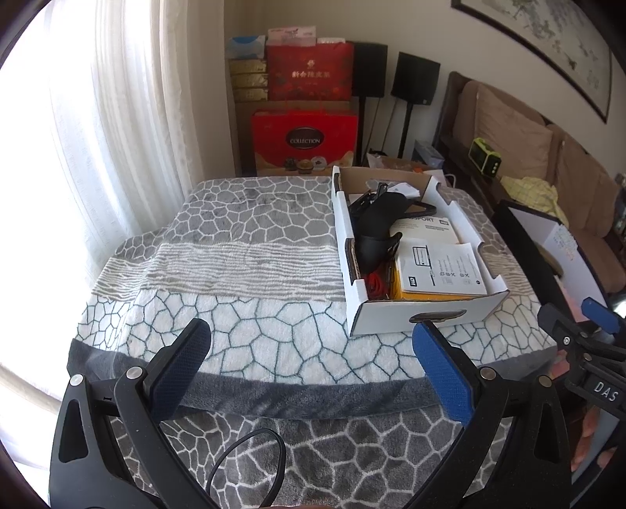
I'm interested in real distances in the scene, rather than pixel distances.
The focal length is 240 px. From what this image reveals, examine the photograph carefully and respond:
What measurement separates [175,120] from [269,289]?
356 millimetres

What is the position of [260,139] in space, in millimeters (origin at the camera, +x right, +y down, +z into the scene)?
(-153, -345, 674)

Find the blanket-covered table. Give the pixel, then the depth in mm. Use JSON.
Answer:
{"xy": [243, 251], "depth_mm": 315}

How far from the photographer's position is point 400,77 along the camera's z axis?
0.765 meters

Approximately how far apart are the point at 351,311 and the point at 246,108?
0.742 metres

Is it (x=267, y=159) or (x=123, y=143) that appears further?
(x=267, y=159)

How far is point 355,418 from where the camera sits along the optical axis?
7.18 inches

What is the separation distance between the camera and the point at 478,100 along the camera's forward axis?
708mm

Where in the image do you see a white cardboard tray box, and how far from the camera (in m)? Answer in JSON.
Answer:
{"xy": [421, 314], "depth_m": 0.205}

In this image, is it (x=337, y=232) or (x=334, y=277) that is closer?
(x=334, y=277)

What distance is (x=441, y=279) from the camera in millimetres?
223

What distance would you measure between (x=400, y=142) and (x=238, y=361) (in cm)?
113.6

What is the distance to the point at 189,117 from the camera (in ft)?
1.188

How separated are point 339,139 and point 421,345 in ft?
2.360

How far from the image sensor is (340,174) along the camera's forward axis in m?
0.366

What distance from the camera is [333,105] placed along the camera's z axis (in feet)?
2.229

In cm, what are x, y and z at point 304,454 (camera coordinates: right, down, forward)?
(-0.5, 17.5, 15.6)

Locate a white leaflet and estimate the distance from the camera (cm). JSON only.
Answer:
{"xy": [442, 270], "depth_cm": 23.2}

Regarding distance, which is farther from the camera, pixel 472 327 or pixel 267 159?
pixel 267 159

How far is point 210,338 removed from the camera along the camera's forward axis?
0.332ft
